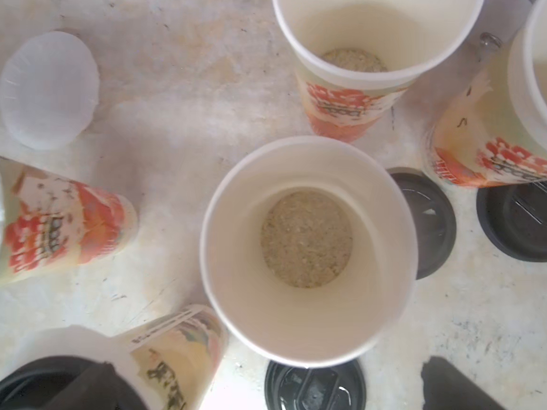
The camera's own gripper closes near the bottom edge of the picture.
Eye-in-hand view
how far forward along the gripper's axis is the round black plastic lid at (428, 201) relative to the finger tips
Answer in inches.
7.4 in
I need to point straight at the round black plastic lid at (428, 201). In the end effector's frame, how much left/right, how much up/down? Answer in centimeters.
Right by 13.8 cm, down by 3.1 cm
